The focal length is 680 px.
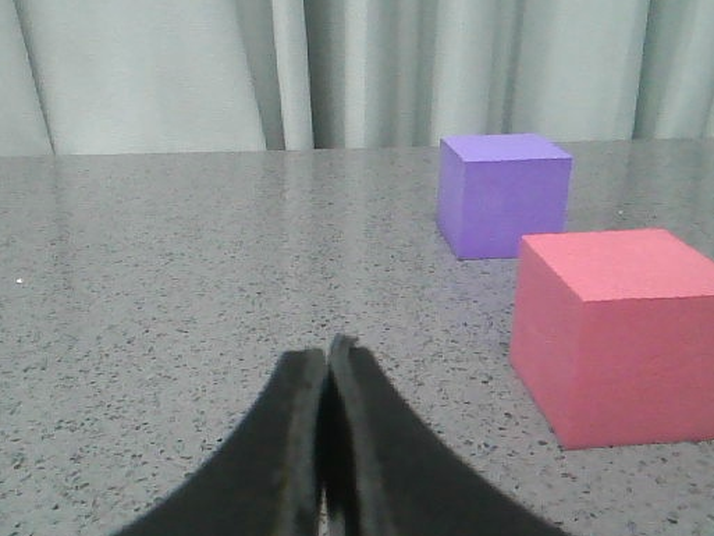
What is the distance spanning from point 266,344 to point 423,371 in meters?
0.073

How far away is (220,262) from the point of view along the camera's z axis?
0.399 m

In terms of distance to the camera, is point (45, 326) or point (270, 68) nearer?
point (45, 326)

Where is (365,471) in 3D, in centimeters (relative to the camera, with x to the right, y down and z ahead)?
(0.1, 2.3, 8.0)

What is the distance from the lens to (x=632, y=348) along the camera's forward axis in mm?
235

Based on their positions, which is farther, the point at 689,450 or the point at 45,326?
the point at 45,326

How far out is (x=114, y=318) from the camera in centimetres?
33.6

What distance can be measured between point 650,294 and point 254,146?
472 mm

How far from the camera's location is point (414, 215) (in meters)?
0.472

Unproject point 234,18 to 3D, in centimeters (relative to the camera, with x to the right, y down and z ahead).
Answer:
(-10.9, -22.3, 59.8)

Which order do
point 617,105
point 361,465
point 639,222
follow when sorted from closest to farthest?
point 361,465
point 639,222
point 617,105

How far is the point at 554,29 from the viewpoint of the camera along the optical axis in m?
0.633

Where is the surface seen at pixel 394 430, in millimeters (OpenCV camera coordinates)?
(5, 21, 89)

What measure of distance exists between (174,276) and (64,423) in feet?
0.435

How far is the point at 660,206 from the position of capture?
1.600 feet

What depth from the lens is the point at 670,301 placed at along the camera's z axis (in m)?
0.229

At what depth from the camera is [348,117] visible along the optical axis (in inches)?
25.64

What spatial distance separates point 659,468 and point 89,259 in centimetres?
31.6

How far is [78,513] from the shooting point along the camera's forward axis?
0.219m

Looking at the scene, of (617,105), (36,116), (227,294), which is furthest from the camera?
(617,105)

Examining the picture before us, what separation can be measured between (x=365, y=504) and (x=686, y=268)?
0.693 feet

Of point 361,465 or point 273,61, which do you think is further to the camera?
point 273,61

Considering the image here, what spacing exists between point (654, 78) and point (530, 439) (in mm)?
525
